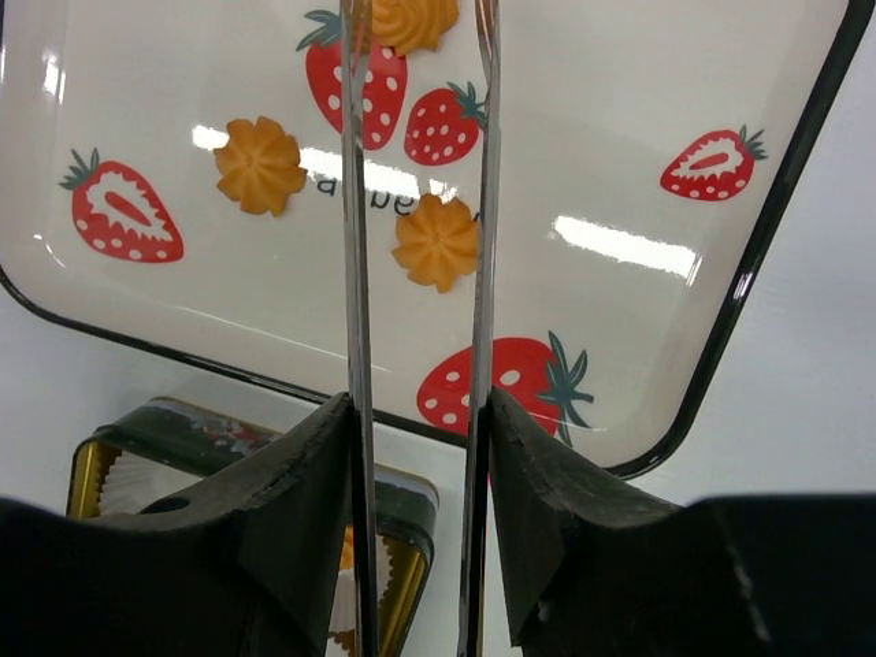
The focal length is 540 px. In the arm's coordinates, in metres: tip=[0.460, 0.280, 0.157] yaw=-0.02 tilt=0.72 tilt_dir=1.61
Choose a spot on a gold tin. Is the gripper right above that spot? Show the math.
Gold tin: at (126, 478)
Going straight down, the gripper lands at: (444, 332)
Gap right in the picture ≈ -0.165 m
Gap up in the picture ≈ -0.072 m
Picture right, in the arm's axes = (cos(yaw), sin(yaw)) = (cos(-0.02), sin(-0.02)) = (1.000, -0.020)
Picture up, in the arm's axes = (-sin(yaw), cos(yaw)) = (0.020, 1.000)
Move = gap right * picture right + gap up * picture up = -0.165 * (1.000, -0.020) + (-0.072) * (0.020, 1.000) = (-0.166, -0.069) m
Goal = tip + move = (0.460, 0.280) + (-0.166, -0.069) = (0.294, 0.211) m
Distance to move = sqrt((-0.166)^2 + (-0.069)^2) = 0.180 m
Lined up (within 0.02 m)? 0.180 >= 0.02, so no
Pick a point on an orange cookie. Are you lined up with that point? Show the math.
Orange cookie: at (260, 158)
Going straight down, the gripper lands at: (444, 332)
Gap right in the picture ≈ -0.085 m
Gap up in the picture ≈ 0.085 m
Picture right, in the arm's axes = (cos(yaw), sin(yaw)) = (cos(-0.02), sin(-0.02)) = (1.000, -0.020)
Picture up, in the arm's axes = (-sin(yaw), cos(yaw)) = (0.020, 1.000)
Move = gap right * picture right + gap up * picture up = -0.085 * (1.000, -0.020) + 0.085 * (0.020, 1.000) = (-0.083, 0.087) m
Goal = tip + move = (0.460, 0.280) + (-0.083, 0.087) = (0.377, 0.367) m
Distance to move = sqrt((-0.083)^2 + 0.087^2) = 0.120 m
Lined up (within 0.02 m)? 0.120 >= 0.02, so no
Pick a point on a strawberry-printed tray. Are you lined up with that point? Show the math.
Strawberry-printed tray: at (661, 122)
Going straight down, the gripper lands at: (444, 332)
Gap right in the picture ≈ 0.098 m
Gap up in the picture ≈ 0.095 m
Picture right, in the arm's axes = (cos(yaw), sin(yaw)) = (cos(-0.02), sin(-0.02)) = (1.000, -0.020)
Picture up, in the arm's axes = (-sin(yaw), cos(yaw)) = (0.020, 1.000)
Move = gap right * picture right + gap up * picture up = 0.098 * (1.000, -0.020) + 0.095 * (0.020, 1.000) = (0.100, 0.093) m
Goal = tip + move = (0.460, 0.280) + (0.100, 0.093) = (0.560, 0.373) m
Distance to move = sqrt(0.100^2 + 0.093^2) = 0.137 m
Lined up (within 0.02 m)? 0.137 >= 0.02, so no
